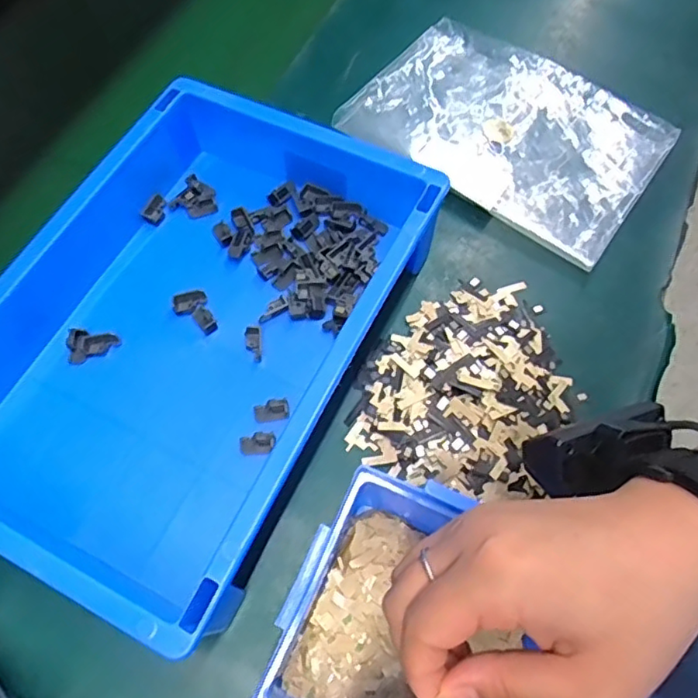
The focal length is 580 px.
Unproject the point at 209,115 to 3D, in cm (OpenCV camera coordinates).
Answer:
(-10.0, -16.7, 41.8)

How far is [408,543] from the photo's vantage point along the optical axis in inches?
13.06

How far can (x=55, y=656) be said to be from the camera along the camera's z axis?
317 millimetres

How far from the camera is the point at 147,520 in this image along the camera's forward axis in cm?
33.3

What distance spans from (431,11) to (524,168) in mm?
196

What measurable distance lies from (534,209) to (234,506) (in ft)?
0.993

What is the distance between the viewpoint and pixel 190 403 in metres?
0.363

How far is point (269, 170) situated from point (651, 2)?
40.9 centimetres

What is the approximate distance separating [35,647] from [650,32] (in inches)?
26.50

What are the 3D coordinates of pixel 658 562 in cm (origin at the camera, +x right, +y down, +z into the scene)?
(10.6, 7.3, 19.9)

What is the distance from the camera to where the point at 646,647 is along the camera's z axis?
19.1 cm

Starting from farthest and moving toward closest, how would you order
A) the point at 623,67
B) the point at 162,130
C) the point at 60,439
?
the point at 623,67, the point at 162,130, the point at 60,439

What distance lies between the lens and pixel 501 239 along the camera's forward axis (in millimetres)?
440

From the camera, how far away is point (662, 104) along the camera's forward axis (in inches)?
21.67

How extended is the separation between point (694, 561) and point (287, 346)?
0.812 feet

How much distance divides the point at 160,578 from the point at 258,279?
19.6cm

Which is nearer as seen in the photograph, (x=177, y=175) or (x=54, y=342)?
(x=54, y=342)

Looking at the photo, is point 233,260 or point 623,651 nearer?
point 623,651

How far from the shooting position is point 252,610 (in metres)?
0.329

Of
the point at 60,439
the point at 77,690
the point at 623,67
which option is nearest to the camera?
the point at 77,690

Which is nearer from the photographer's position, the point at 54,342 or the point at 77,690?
the point at 77,690

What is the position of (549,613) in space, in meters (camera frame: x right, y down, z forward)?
(0.065, 0.085, 0.189)

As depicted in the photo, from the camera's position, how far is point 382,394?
0.377 meters
